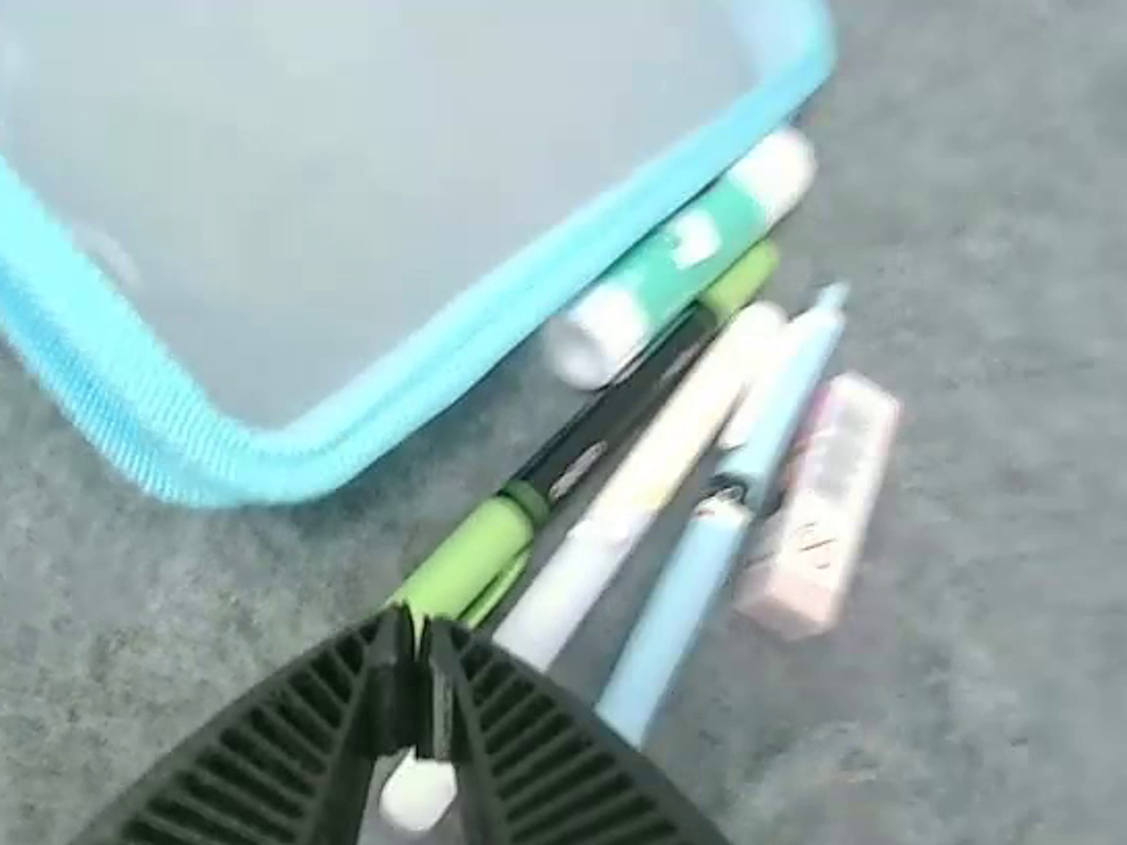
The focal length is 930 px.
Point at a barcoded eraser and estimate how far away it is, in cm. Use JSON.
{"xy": [794, 580], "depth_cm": 19.1}
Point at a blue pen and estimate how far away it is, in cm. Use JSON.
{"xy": [763, 427], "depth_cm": 21.1}
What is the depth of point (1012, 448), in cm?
23.7
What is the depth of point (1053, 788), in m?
0.207
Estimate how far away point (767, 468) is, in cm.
20.7
